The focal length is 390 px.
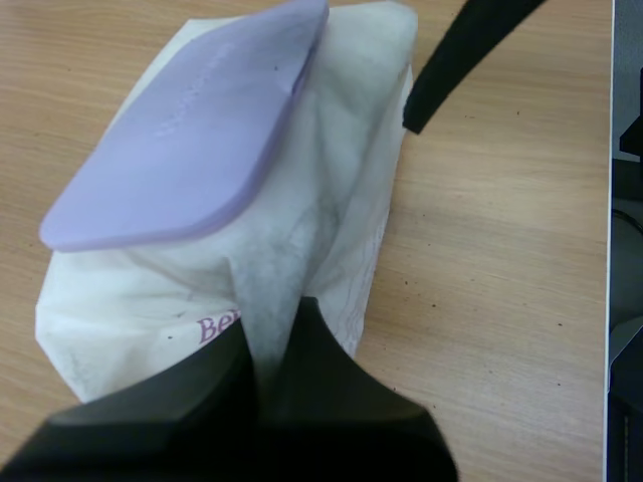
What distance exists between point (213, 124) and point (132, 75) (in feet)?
0.670

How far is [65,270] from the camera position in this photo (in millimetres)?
116

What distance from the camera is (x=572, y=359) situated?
16.2 centimetres

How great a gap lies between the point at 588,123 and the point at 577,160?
0.027m

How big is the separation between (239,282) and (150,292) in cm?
3.4

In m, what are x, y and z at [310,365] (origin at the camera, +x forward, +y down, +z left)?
(0.078, 0.025, 0.003)

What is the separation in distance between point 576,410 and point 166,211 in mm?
168

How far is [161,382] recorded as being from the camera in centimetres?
7.0

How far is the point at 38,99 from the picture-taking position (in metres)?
0.260

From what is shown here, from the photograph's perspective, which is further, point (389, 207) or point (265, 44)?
point (389, 207)

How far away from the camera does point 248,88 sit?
112mm

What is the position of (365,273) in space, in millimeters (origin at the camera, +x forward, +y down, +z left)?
(175, 15, -16)

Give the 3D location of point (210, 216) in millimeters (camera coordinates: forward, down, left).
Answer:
(86, -5, 26)

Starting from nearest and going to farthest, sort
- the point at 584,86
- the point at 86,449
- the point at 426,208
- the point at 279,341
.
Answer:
the point at 86,449 → the point at 279,341 → the point at 426,208 → the point at 584,86

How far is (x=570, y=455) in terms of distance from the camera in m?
0.148

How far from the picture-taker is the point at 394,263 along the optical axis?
0.186m

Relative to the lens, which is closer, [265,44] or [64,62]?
[265,44]

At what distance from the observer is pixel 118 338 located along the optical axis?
120 mm

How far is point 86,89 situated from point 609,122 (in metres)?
0.323

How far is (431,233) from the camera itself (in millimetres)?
192

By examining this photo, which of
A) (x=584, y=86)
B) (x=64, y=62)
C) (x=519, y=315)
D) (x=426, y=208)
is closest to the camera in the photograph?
(x=519, y=315)

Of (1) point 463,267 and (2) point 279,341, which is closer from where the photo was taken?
(2) point 279,341

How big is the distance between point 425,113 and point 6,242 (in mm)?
233
